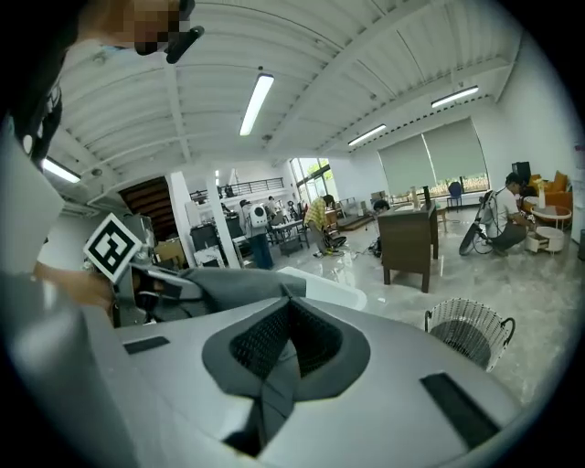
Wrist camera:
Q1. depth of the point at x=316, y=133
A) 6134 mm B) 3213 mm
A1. B

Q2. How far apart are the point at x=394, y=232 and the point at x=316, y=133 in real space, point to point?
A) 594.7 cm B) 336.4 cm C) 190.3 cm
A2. B

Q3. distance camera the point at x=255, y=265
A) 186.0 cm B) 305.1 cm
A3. B

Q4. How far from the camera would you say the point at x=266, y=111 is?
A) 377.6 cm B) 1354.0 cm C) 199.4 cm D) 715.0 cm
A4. C

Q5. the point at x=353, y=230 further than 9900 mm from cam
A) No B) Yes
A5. A

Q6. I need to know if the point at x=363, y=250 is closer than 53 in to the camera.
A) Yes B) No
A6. B

